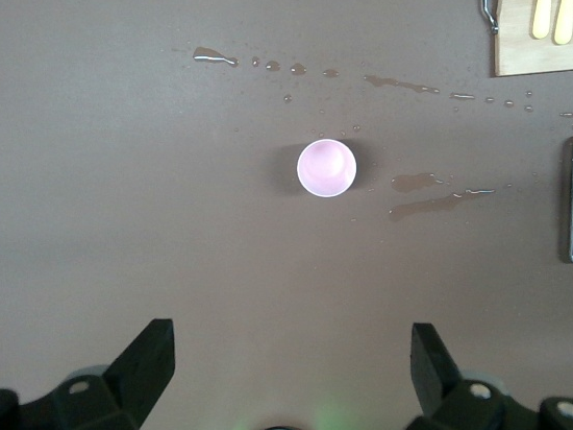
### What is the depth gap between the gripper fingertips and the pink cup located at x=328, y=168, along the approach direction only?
Approx. 0.428 m

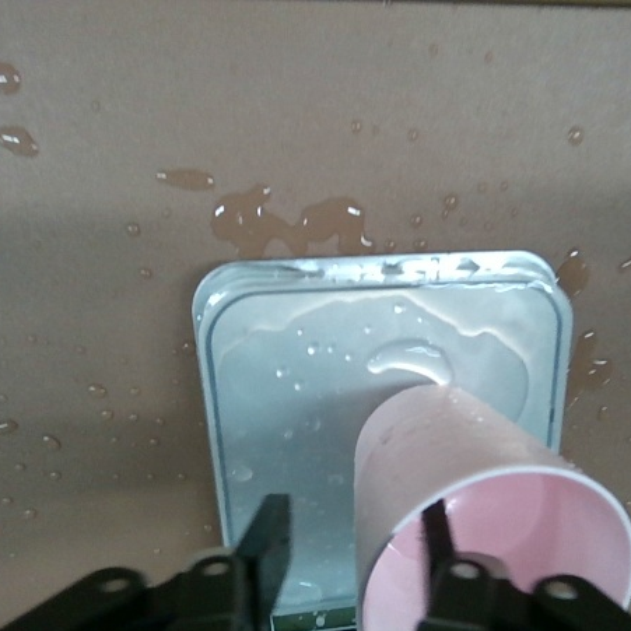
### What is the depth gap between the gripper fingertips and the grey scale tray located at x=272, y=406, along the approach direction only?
Approx. 0.042 m

